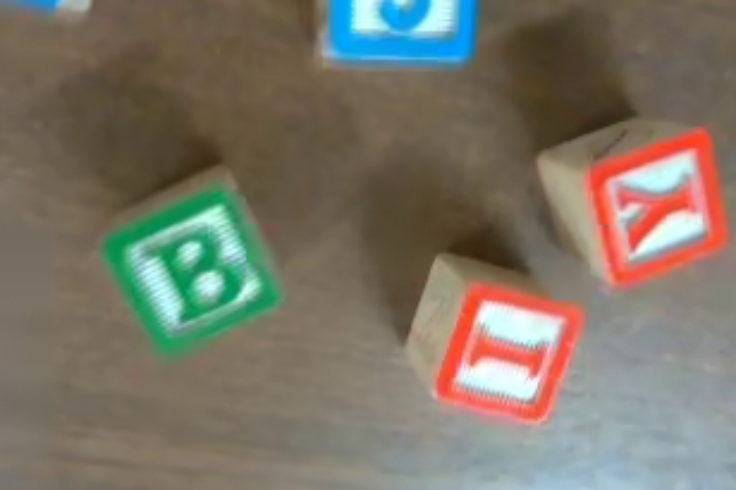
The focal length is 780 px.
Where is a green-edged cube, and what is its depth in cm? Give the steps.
Location: (187, 259)
Endpoints: (158, 197), (224, 330)
Apparent span = √((224 - 158)² + (330 - 197)²) = 148 px
True span ≈ 3.2 cm
Distance = focal length · true span / apparent span = 780 · 3.2 / 148 = 16.9 cm
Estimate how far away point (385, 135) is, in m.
0.195
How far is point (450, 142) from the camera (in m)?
0.198
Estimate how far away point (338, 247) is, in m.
0.201
